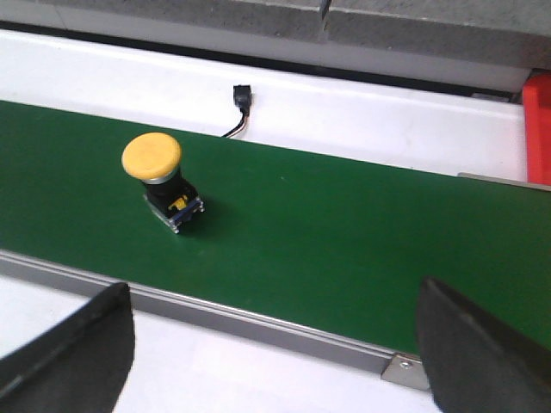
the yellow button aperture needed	0.03 m.
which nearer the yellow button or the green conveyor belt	The yellow button.
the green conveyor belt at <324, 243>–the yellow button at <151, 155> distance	0.14 m.
